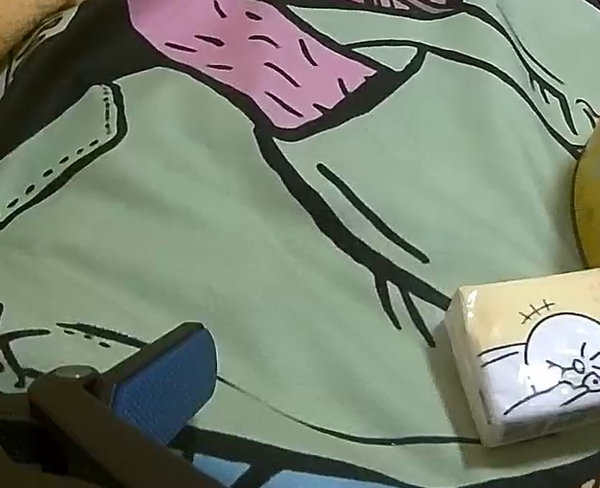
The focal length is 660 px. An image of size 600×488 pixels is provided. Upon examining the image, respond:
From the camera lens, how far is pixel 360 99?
309 mm

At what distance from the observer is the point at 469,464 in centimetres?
19.8

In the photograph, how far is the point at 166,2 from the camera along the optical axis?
32.7 centimetres

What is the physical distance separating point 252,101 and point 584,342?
6.54 inches

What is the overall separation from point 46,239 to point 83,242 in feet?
0.05

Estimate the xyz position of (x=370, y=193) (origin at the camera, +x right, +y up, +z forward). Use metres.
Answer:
(0.028, 0.020, 0.263)

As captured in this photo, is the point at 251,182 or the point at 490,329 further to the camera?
the point at 251,182

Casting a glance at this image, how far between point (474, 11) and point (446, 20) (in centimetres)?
1.9

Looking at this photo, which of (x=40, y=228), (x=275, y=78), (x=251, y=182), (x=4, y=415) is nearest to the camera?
(x=4, y=415)

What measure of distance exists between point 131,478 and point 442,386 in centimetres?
16.0

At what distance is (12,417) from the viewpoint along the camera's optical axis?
0.308ft

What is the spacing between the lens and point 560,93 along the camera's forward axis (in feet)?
1.13

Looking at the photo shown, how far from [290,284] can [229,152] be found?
64 millimetres

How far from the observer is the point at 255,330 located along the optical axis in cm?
21.9

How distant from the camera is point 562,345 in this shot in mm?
199

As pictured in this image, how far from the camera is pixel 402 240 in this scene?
252 mm

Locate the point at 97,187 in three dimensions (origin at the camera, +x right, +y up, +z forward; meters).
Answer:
(-0.078, 0.020, 0.247)

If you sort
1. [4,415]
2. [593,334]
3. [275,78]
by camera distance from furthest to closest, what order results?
[275,78]
[593,334]
[4,415]

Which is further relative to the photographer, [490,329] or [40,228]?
[40,228]

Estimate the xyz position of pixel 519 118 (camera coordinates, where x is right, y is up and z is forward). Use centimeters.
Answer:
(10.7, 6.1, 31.0)

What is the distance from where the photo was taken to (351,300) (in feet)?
0.78

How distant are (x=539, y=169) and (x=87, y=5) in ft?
0.73
